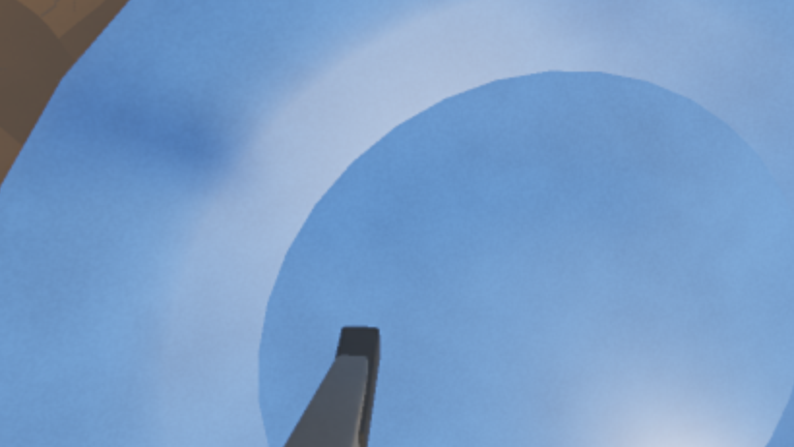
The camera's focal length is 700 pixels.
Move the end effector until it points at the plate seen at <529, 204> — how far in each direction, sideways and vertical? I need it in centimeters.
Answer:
1.6 centimeters to the left and 0.7 centimeters up
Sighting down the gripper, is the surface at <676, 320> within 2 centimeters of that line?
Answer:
no
